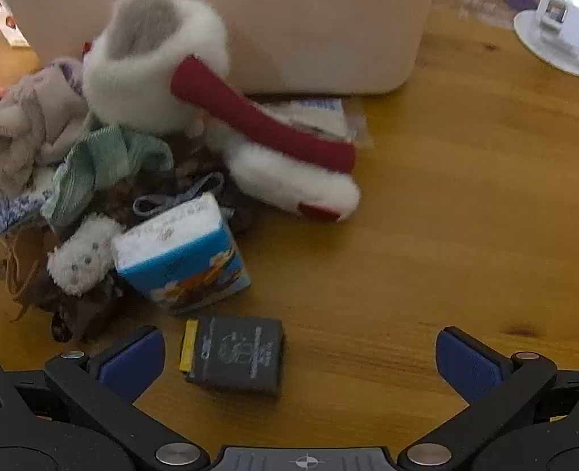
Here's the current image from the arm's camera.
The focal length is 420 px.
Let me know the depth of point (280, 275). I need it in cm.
20.3
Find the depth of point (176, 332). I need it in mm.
192
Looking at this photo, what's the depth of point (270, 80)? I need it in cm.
23.8
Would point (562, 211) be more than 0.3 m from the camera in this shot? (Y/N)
N
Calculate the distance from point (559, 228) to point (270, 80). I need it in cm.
18.3
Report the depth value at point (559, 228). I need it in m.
0.201
